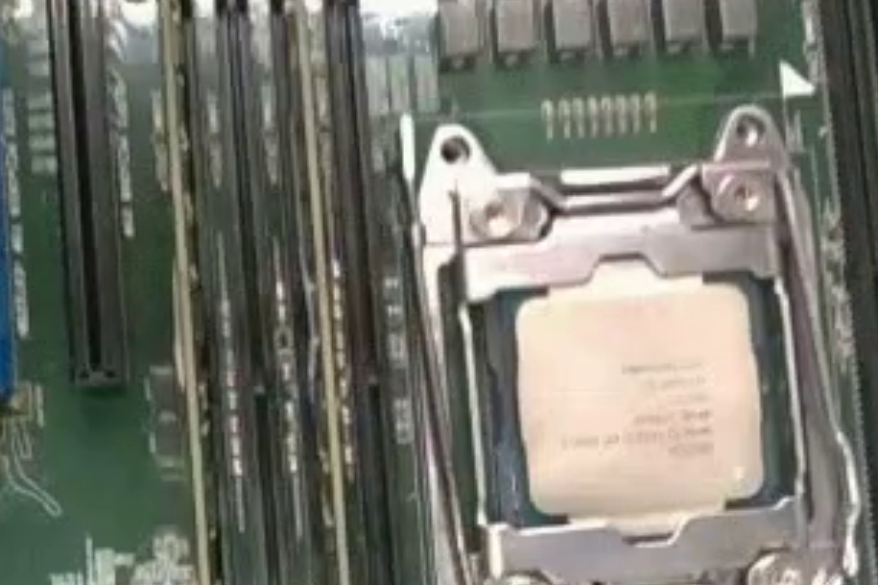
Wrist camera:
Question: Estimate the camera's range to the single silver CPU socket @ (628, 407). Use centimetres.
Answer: roughly 20.4cm

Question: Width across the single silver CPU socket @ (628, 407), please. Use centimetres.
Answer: roughly 4.4cm

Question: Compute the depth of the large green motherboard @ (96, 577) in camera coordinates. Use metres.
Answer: roughly 0.207m

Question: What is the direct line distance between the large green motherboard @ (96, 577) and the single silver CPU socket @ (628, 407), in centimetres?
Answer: roughly 10.1cm

